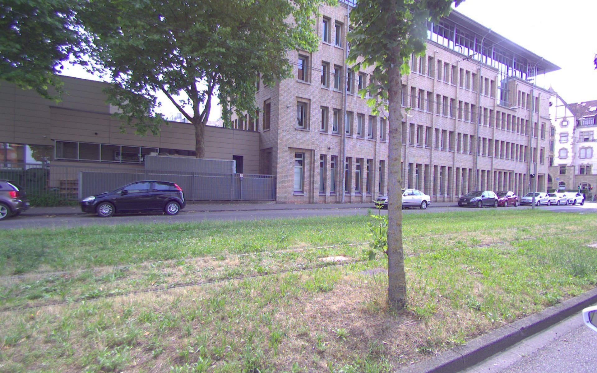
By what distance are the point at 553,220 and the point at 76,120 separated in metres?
25.1

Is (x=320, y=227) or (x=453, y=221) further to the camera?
(x=453, y=221)

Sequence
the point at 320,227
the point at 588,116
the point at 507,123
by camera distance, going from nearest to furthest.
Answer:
the point at 320,227
the point at 507,123
the point at 588,116

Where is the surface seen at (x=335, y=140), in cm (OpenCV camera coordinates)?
(268, -358, 2389)

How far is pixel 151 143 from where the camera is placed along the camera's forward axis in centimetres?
1993

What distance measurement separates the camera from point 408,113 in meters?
3.30

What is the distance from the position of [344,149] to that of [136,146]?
16.1 m

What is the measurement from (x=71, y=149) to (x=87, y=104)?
126 inches

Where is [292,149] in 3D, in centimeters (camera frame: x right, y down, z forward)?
(-62, -275, 2205)

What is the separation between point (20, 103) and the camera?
19869 millimetres

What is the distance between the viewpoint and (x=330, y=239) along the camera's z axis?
302 inches

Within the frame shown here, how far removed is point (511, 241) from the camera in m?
8.25

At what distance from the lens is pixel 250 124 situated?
25946 millimetres

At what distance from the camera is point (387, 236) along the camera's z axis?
8.48 meters

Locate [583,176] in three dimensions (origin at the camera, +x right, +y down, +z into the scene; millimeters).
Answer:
(62677, -2616, 67807)

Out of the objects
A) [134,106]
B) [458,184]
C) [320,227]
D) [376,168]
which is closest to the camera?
[320,227]

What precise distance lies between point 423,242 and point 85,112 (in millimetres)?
19669

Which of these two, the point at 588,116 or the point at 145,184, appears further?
the point at 588,116

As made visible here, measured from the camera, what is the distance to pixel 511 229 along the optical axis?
10.7 meters

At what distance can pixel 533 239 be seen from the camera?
322 inches

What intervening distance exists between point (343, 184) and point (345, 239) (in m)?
16.9

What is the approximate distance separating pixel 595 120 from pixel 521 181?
148ft
